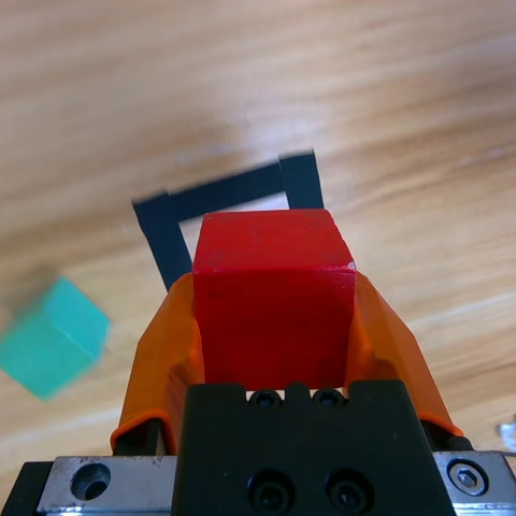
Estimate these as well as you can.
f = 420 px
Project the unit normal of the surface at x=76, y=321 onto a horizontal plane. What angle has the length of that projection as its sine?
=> Approx. 90°
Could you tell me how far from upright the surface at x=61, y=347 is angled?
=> Approx. 89°
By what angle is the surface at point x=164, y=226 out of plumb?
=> Approx. 90°
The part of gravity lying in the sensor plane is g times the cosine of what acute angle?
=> Approx. 66°
